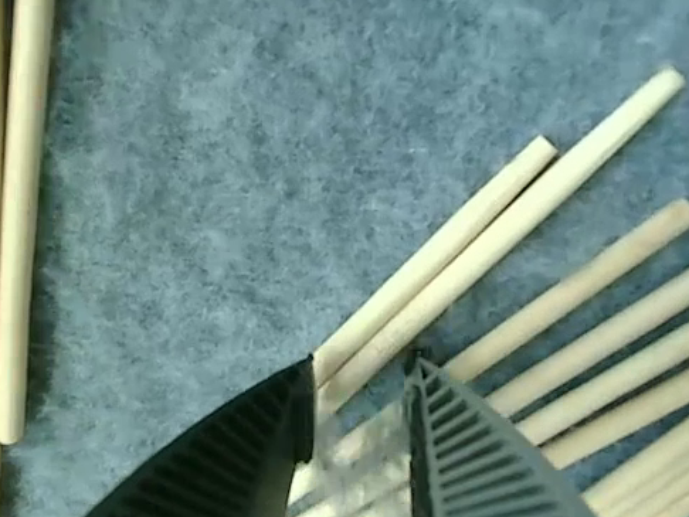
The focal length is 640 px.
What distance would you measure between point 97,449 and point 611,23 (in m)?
0.131

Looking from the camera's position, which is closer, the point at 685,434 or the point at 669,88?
the point at 669,88

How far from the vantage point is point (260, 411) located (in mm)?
112

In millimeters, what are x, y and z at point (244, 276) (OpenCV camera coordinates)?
(-19, 4, 123)

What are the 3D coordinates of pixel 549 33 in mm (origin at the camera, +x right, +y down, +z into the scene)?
(33, -36, 105)

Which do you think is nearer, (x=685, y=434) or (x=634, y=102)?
(x=634, y=102)

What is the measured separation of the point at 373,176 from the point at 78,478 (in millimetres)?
97

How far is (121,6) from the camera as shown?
106mm

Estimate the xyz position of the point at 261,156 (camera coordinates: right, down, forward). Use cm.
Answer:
(-1.5, -1.8, 11.4)

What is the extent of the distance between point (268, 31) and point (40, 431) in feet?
0.324

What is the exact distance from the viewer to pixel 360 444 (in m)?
0.135

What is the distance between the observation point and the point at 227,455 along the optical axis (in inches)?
3.99

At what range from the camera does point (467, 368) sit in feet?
0.413

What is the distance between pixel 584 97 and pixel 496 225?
0.025 metres

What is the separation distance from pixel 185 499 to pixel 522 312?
0.069m

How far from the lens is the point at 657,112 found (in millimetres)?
108

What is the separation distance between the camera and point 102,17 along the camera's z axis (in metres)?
0.107

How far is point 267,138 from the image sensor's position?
0.113 m

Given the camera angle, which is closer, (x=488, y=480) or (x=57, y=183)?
(x=488, y=480)

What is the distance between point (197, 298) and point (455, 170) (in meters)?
0.055

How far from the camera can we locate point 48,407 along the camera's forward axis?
0.137 metres
